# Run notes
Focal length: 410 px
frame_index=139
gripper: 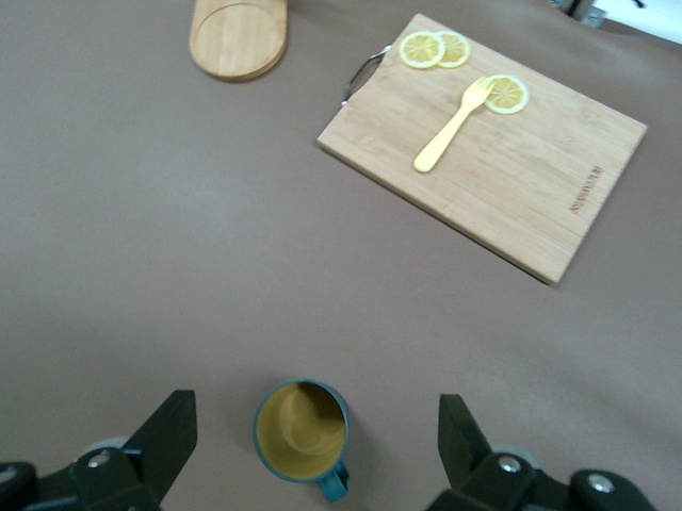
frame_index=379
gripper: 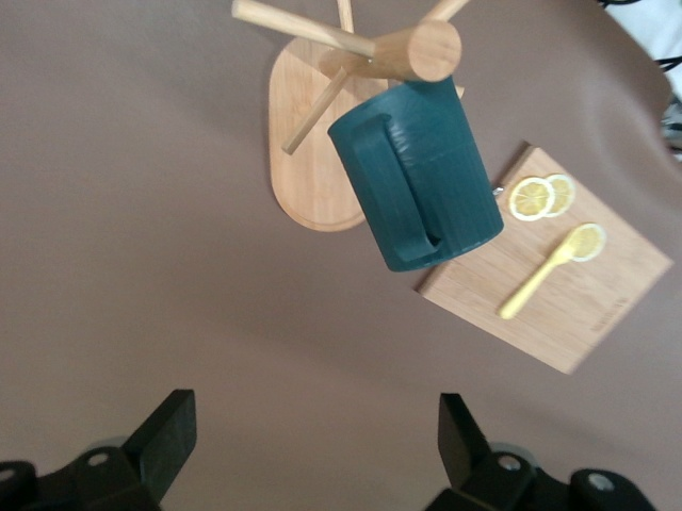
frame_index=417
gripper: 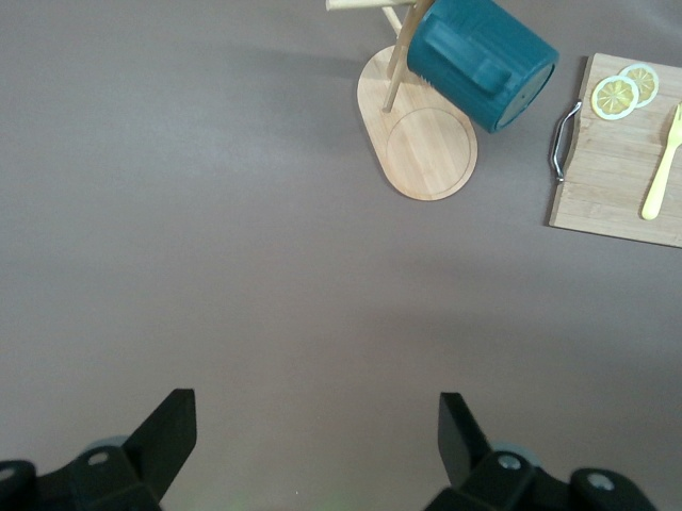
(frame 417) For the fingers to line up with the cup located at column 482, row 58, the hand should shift 11.3 centimetres to the right.
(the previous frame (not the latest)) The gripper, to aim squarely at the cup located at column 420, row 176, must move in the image up.
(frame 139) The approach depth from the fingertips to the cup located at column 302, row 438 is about 24.5 centimetres.
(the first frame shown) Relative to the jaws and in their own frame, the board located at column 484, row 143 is 18.1 centimetres to the right, 17.4 centimetres up and 35.5 centimetres forward.
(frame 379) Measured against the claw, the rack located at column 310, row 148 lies left.
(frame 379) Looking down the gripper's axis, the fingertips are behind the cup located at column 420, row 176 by 5.8 centimetres.
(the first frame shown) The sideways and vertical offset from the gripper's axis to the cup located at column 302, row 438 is 3.2 centimetres to the left and 14.2 centimetres down.
